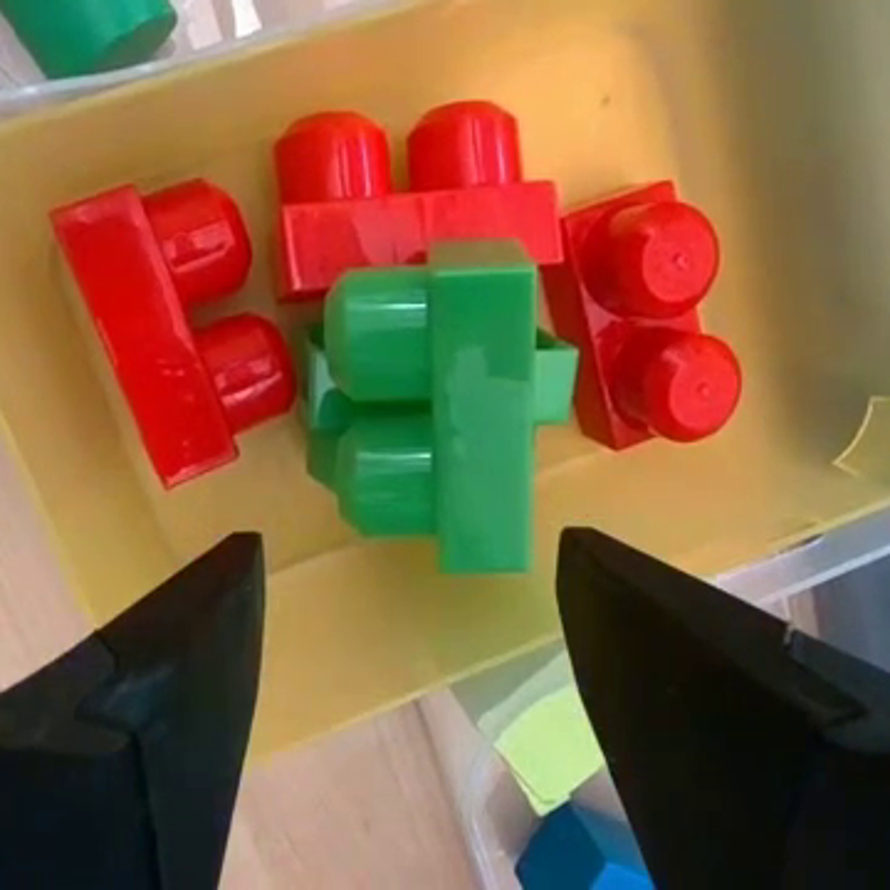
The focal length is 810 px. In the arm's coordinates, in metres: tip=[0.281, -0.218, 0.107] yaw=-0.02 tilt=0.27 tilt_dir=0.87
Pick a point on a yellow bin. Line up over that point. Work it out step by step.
Yellow bin: pixel (745, 97)
Going straight down, the gripper lands at: (328, 486)
Offset right in the picture ~ 0.106 m
Offset up in the picture ~ 0.089 m
Picture right, in the arm's axes = (cos(yaw), sin(yaw)) = (cos(-0.02), sin(-0.02)) = (1.000, -0.020)
Picture up, in the arm's axes = (-sin(yaw), cos(yaw)) = (0.020, 1.000)
Move = offset right * picture right + offset up * picture up = 0.106 * (1.000, -0.020) + 0.089 * (0.020, 1.000) = (0.108, 0.087) m
Goal = tip + move = (0.281, -0.218) + (0.108, 0.087) = (0.389, -0.131) m
Length of the move = sqrt(0.108**2 + 0.087**2) = 0.139 m
Lined up before the move (within 0.02 m)? 0.139 >= 0.02, so no
